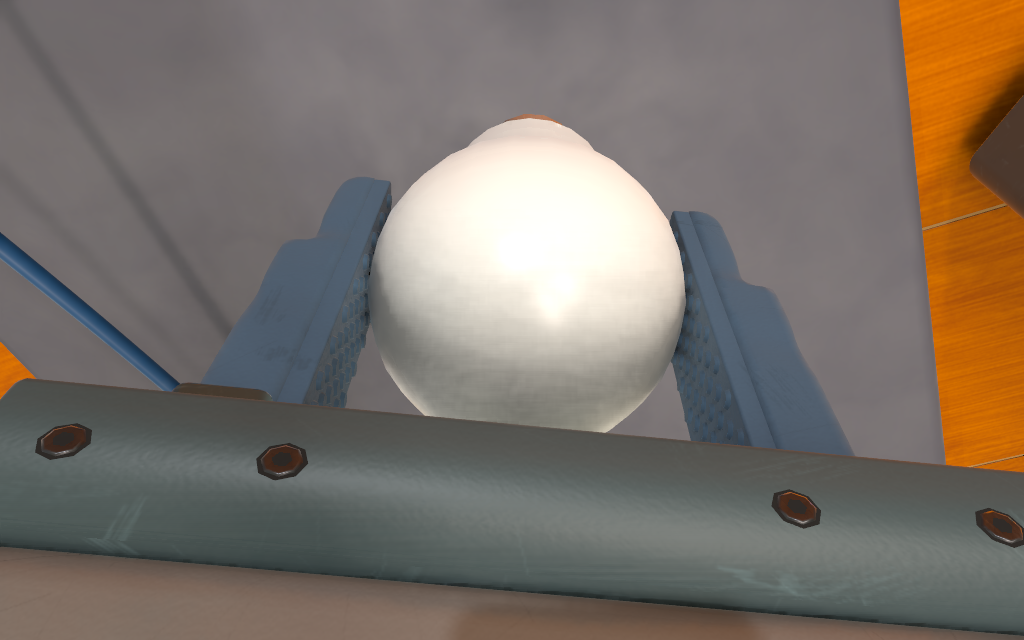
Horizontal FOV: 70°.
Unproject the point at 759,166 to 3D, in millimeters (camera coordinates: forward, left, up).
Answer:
(273, -92, 57)

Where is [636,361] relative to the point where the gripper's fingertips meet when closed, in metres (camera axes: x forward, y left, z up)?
(-0.042, -0.017, -0.026)

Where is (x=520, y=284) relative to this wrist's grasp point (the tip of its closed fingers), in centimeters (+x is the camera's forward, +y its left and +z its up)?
(-5.0, 0.2, -1.3)

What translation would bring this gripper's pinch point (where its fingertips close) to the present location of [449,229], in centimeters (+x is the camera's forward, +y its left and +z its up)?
(-4.6, 1.3, -0.4)

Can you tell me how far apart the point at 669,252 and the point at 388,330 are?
1.96 inches

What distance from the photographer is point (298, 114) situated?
10.52 inches

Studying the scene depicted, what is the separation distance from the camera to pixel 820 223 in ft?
0.936

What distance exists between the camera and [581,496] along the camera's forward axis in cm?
7.1

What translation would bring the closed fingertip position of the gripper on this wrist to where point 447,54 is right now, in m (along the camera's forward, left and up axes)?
(0.091, 0.026, 0.073)

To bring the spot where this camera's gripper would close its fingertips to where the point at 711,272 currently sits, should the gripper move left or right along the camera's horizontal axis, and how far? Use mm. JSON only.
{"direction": "right", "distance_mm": 33}

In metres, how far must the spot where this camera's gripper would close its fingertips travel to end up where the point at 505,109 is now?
0.116

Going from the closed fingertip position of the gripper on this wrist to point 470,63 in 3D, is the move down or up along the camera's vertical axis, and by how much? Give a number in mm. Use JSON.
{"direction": "up", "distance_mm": 70}

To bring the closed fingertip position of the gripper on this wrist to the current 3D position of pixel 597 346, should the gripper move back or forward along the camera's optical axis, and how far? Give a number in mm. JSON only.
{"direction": "back", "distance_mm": 47}

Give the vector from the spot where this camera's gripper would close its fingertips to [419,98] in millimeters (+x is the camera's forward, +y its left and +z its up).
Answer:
(100, 36, 60)

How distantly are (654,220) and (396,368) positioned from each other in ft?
0.167

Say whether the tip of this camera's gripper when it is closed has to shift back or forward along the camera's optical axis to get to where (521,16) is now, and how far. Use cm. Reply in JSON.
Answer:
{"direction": "forward", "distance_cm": 8.3}

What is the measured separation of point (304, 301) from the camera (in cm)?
11.5

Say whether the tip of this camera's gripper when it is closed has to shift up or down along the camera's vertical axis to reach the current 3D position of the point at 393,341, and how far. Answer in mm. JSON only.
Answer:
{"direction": "down", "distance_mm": 22}

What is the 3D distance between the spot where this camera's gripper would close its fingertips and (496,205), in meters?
0.047

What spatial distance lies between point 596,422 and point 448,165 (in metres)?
0.051
